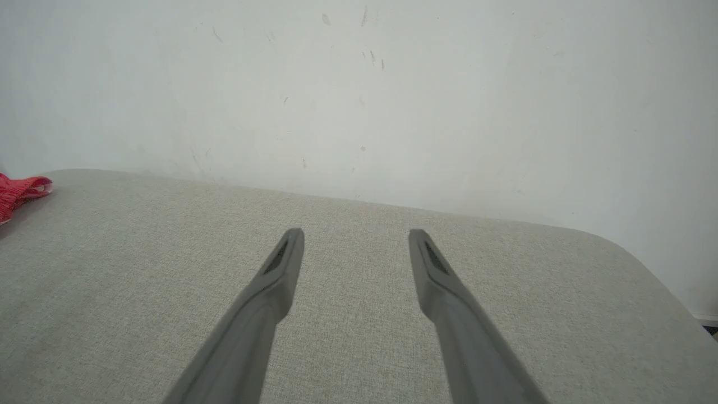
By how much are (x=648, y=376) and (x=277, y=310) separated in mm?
316

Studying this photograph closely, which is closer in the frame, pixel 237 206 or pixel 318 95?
pixel 237 206

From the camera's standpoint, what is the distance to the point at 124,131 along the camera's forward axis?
0.630 metres

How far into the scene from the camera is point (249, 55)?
48.7 cm

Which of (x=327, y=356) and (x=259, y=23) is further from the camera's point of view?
(x=259, y=23)

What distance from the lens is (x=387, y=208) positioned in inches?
17.36

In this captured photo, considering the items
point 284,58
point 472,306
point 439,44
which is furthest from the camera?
point 284,58

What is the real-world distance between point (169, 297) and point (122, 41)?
1.874ft

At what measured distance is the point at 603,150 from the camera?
0.457 metres

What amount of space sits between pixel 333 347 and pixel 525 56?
0.485 metres

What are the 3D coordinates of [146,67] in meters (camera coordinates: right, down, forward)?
(-0.430, -0.312, 0.535)

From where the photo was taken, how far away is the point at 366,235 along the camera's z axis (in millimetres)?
363

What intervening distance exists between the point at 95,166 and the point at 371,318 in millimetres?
882

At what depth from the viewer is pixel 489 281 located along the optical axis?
30.2 centimetres

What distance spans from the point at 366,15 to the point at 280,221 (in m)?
0.345

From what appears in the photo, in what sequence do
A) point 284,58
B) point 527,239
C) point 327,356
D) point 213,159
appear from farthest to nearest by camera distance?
point 213,159 > point 284,58 > point 527,239 > point 327,356

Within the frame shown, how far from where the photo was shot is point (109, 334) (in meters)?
0.224

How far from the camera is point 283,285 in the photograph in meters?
0.085

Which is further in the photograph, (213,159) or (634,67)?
(213,159)

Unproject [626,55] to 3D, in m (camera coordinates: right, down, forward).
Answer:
(0.389, -0.245, 0.383)

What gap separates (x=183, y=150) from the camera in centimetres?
62.7

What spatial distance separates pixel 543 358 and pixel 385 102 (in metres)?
0.433

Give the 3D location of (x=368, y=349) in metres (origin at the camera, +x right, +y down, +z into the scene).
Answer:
(0.006, 0.105, 0.228)
